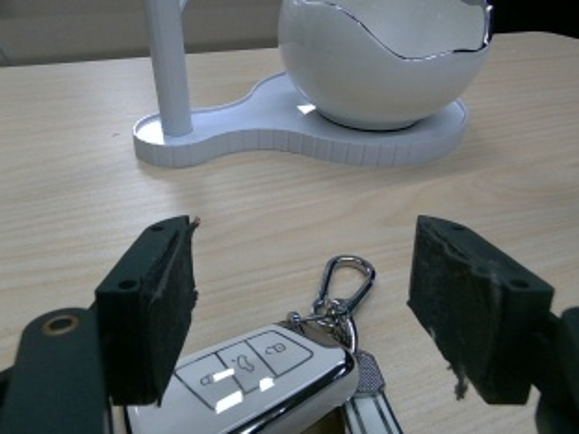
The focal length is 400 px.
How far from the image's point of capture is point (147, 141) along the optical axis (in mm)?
246

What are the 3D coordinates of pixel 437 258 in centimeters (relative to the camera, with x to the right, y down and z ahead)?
(3.2, 0.9, 8.8)

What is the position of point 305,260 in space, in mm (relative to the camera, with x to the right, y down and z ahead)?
(7, 20, 188)

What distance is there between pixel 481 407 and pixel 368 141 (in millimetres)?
168

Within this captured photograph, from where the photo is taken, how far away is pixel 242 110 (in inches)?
11.34

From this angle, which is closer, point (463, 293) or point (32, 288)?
point (463, 293)

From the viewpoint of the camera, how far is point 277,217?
213 mm

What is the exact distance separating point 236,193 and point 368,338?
11.3cm

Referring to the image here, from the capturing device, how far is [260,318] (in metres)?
0.16

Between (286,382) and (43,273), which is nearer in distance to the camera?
(286,382)

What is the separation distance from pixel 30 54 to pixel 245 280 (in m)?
1.47

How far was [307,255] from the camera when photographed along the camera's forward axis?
19.1 cm

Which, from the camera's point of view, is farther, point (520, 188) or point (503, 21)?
point (503, 21)

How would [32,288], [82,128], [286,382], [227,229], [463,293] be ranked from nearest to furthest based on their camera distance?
[463,293], [286,382], [32,288], [227,229], [82,128]

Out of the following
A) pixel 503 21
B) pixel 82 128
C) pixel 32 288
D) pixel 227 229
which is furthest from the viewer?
pixel 503 21

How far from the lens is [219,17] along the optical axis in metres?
1.39

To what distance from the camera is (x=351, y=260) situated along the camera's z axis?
0.618ft

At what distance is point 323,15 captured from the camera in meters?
0.22

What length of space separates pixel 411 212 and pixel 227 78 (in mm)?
251

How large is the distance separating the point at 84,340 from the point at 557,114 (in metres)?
0.41

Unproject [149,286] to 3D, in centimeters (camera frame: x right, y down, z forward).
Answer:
(-2.5, 1.2, 6.9)

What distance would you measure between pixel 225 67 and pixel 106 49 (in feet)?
3.73

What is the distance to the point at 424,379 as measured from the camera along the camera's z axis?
14.2 centimetres
